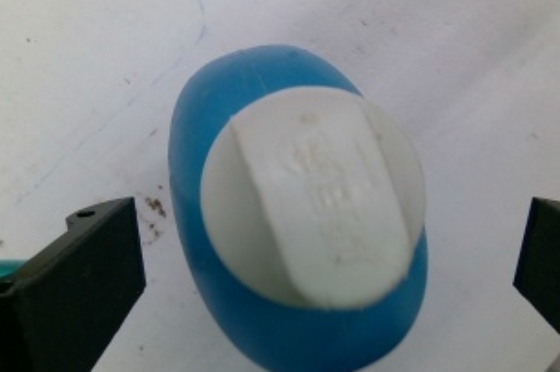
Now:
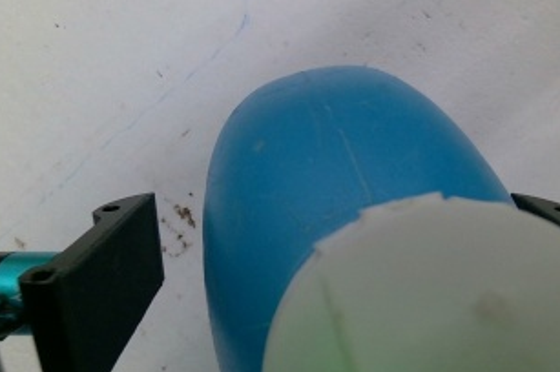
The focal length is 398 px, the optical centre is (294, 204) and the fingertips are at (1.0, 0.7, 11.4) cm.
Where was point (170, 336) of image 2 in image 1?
[146, 318]
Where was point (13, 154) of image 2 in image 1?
out of view
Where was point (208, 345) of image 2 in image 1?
[183, 323]
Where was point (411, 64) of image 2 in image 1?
[351, 65]
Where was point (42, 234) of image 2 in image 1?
[20, 231]
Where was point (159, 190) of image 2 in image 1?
[132, 186]
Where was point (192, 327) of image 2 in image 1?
[167, 307]
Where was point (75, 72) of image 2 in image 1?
[47, 81]
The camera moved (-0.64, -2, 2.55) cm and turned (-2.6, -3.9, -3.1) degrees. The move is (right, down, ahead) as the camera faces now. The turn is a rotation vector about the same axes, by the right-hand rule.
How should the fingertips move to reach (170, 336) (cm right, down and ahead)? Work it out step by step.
In image 1: (146, 318)
Lens distortion: small
With the camera's turn undone = (146, 318) rotated by (2.6, 3.9, 3.1) degrees = (172, 289)
Parallax in y = 289 - 336 = -47 px
Pixels from centre = 289 - 204 = 85 px
Depth = (focal length * move down - pixels from centre * move ahead) / parallax = (398 * (-2) - 85 * 2.55) / (-47) = (-796 - 216.75) / (-47) = -1012.75 / (-47) = 21.5 cm
Right of the camera = (x - centre x) * depth / focal length = (170 - 294) * 21.5 / 398 = -6.7 cm
Down from the camera = (y - centre y) * depth / focal length = (336 - 204) * 21.5 / 398 = 7.1 cm
From the fingertips = (right, down, depth) - fingertips = (-6.7, 7.1, 21.5) - (1.0, 0.7, 11.4) = (-7.7, 6.4, 10.1) cm
Between the fingers? no
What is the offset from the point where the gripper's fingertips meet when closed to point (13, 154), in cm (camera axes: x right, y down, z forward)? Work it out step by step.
In image 1: out of view, so can't triangulate
Estimated depth ~ 23.0 cm
Right of the camera ~ -16.4 cm
Down from the camera ~ -3.0 cm
From the fingertips = (right, down, depth) - fingertips = (-16.4, -3.0, 23.0) - (1.0, 0.7, 11.4) = (-17.4, -3.7, 11.6) cm
Between the fingers? no
